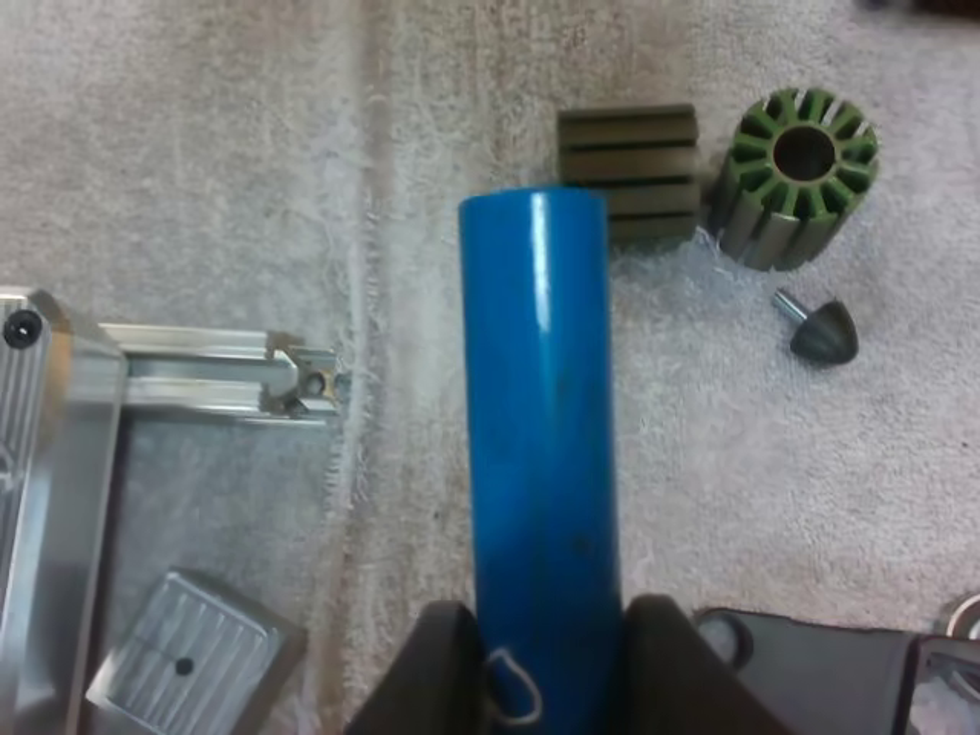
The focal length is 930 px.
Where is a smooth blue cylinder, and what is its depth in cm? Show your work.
Pixel: (536, 279)
Opposite edges: (471, 465), (614, 459)
Apparent size = sqrt((614 - 471)**2 + (465 - 459)**2) = 143 px
True size ~ 1.4 cm
Distance from the camera = focal length * true size / apparent size = 930 * 1.4 / 143 = 9.1 cm
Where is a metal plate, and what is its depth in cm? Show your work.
Pixel: (202, 665)
Opposite edges: (132, 629), (268, 707)
Apparent size = sqrt((268 - 132)**2 + (707 - 629)**2) = 157 px
True size ~ 4.2 cm
Distance from the camera = focal length * true size / apparent size = 930 * 4.2 / 157 = 24.9 cm
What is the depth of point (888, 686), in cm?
25.1
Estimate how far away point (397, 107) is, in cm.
31.2
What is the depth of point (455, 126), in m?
0.310
